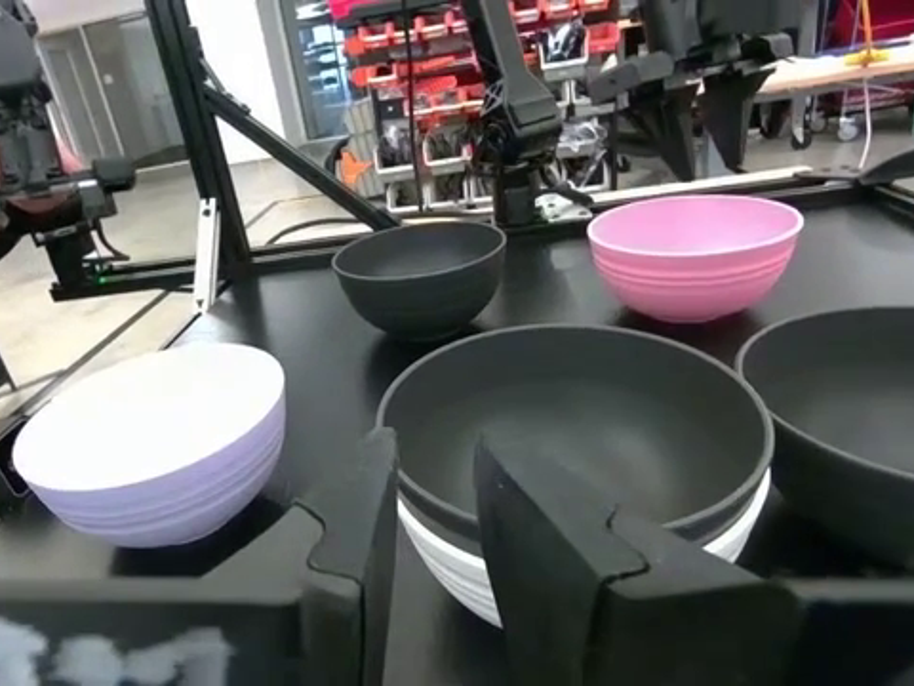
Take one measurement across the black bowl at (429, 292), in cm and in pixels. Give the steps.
Physical size ≈ 12.4 cm
Edges: (344, 292), (501, 272)
Size in the image = √((501 − 344)² + (292 − 272)²) = 158 px
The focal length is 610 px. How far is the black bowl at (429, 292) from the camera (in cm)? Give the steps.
Distance = focal length × physical size / size in the image = 610 × 12.4 / 158 = 47.9 cm
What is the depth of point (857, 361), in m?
0.320
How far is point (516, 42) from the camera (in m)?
0.644
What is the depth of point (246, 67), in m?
4.273
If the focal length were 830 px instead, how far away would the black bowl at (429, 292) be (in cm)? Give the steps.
Distance = focal length × physical size / size in the image = 830 × 12.4 / 158 = 65.1 cm
